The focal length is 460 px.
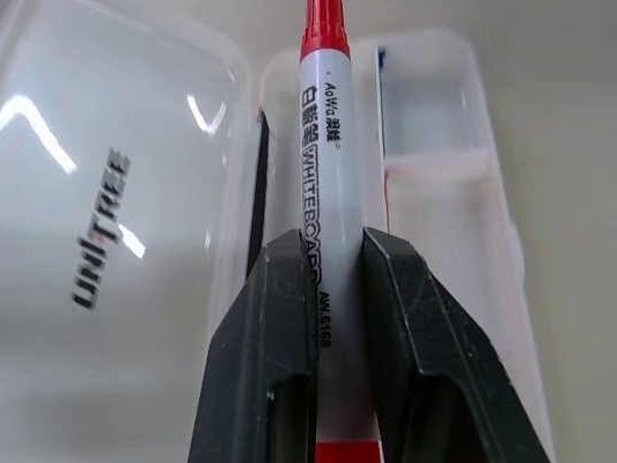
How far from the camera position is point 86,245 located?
136 millimetres

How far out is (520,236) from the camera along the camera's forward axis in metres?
0.157

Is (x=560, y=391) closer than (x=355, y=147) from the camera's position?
No

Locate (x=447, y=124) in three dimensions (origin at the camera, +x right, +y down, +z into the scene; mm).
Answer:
(54, -42, 178)

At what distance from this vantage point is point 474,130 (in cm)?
17.7

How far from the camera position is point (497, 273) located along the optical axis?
15.1 cm

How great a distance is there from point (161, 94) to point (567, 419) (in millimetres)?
172

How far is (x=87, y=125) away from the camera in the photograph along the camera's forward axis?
0.148 metres

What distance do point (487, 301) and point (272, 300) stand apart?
99mm

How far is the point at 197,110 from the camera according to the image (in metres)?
0.183

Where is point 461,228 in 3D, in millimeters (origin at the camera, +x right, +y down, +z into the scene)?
(52, -1, 159)

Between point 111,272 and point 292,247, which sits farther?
point 111,272

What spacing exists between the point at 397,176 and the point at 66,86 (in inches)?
4.65

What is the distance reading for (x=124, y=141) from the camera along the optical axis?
0.511 feet

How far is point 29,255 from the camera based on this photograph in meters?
0.125

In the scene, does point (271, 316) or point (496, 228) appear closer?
point (271, 316)

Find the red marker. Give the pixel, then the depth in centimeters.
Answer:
(327,152), 10.1 centimeters

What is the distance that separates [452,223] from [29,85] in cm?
14.6
